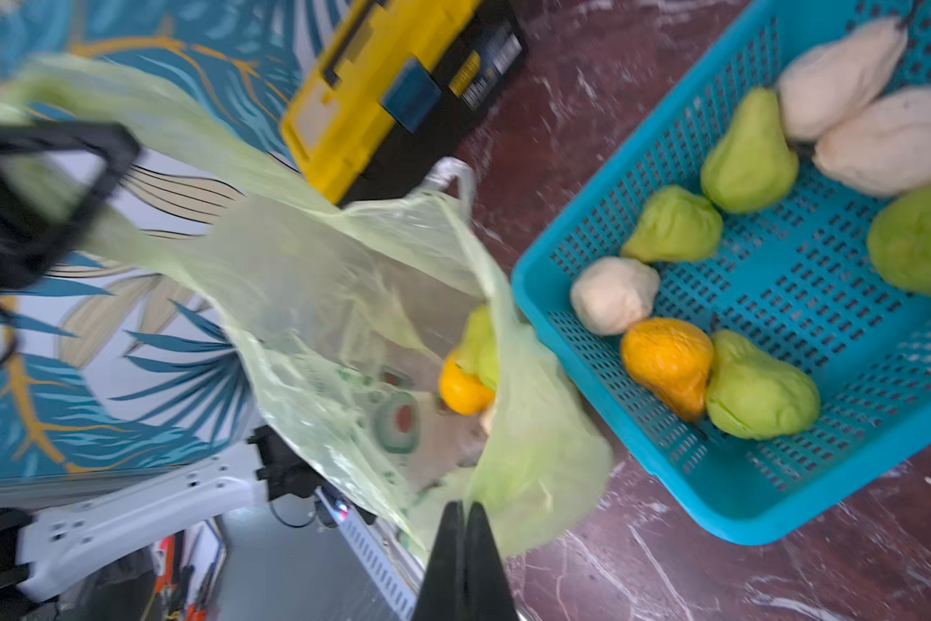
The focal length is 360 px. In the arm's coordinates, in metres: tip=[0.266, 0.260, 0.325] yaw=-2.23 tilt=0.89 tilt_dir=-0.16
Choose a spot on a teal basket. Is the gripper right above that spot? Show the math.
Teal basket: at (888, 348)
Going straight down, the gripper lands at: (626, 453)
Offset right in the picture ≈ 0.195 m
Offset up in the picture ≈ 0.078 m
Picture right, in the arm's axes = (cos(yaw), sin(yaw)) = (cos(-2.23), sin(-2.23)) = (-0.612, -0.790)
Picture up, in the arm's axes = (-sin(yaw), cos(yaw)) = (0.790, -0.612)
Move = offset right × picture right + offset up × picture up = 0.195 × (-0.612, -0.790) + 0.078 × (0.790, -0.612) = (-0.058, -0.202) m
Target = tip + move = (0.266, 0.260) + (-0.058, -0.202) = (0.208, 0.058) m
Length of the move = √((-0.058)² + (-0.202)²) = 0.210 m
Lined up (within 0.02 m)? 0.210 ≥ 0.02, so no
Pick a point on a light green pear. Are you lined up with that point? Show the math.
Light green pear: at (749, 170)
Going straight down, the gripper lands at: (626, 453)
Offset right in the picture ≈ 0.129 m
Offset up in the picture ≈ 0.219 m
Picture right, in the arm's axes = (cos(yaw), sin(yaw)) = (cos(-2.23), sin(-2.23)) = (-0.612, -0.790)
Picture up, in the arm's axes = (-sin(yaw), cos(yaw)) = (0.790, -0.612)
Move = offset right × picture right + offset up × picture up = 0.129 × (-0.612, -0.790) + 0.219 × (0.790, -0.612) = (0.094, -0.236) m
Target = tip + move = (0.266, 0.260) + (0.094, -0.236) = (0.360, 0.024) m
Length of the move = √(0.094² + (-0.236)²) = 0.254 m
Lined up (within 0.02 m)? 0.254 ≥ 0.02, so no
